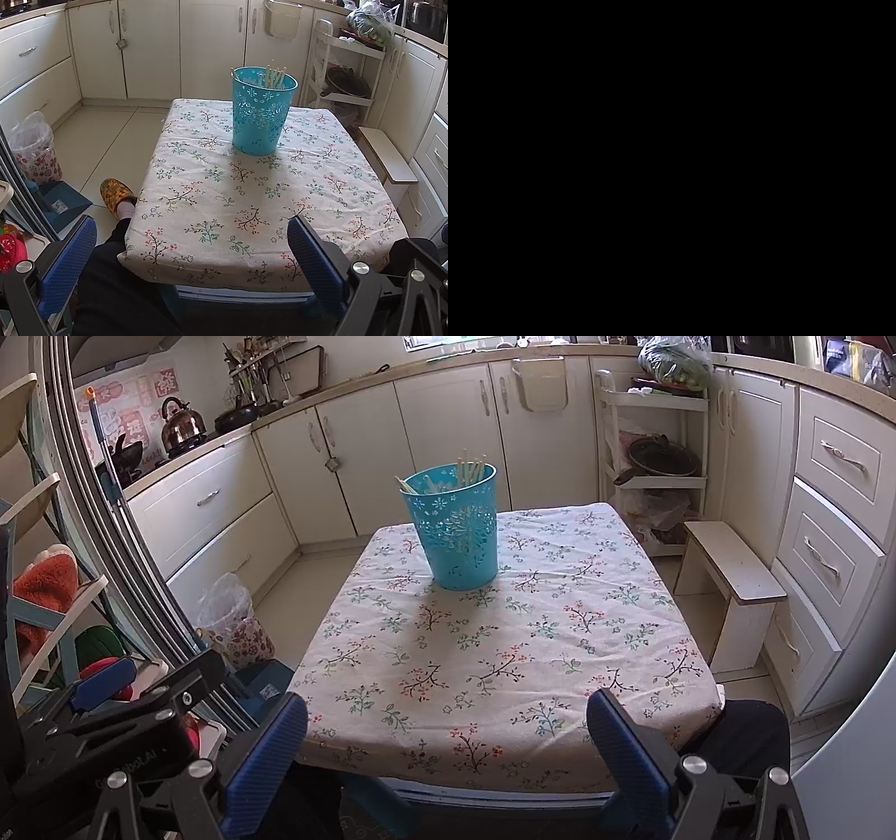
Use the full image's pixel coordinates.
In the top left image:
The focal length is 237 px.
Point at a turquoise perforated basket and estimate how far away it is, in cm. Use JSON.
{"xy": [264, 115], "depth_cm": 42.6}
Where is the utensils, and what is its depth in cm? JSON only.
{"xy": [275, 77], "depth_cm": 47.3}
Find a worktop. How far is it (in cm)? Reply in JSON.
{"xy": [230, 208], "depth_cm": 37.6}
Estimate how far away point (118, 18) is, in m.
1.20
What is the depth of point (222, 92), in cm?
141.3
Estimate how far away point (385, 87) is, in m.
0.88
